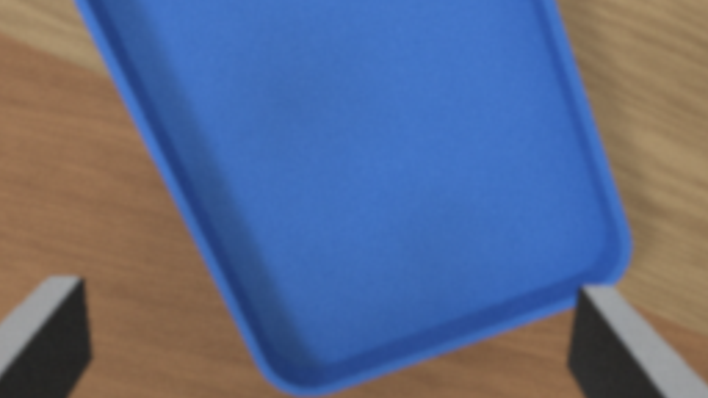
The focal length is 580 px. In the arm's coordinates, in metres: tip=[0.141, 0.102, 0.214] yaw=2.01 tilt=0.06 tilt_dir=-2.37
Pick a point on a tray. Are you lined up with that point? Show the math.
Tray: at (358, 87)
Where the gripper would land: (343, 122)
Offset right in the image ≈ 0.006 m
Offset up in the image ≈ 0.017 m
Image right, in the arm's axes = (cos(yaw), sin(yaw)) = (cos(2.01), sin(2.01)) = (-0.425, 0.905)
Image up, in the arm's axes = (-sin(yaw), cos(yaw)) = (-0.905, -0.425)
Move = offset right · image right + offset up · image up = 0.006 · (-0.425, 0.905) + 0.017 · (-0.905, -0.425) = (-0.018, -0.002) m
New position = tip + move = (0.141, 0.102) + (-0.018, -0.002) = (0.123, 0.100) m
Length of the move = √((-0.018)² + (-0.002)²) = 0.018 m
Lined up (within 0.02 m)? 0.018 < 0.02, so yes
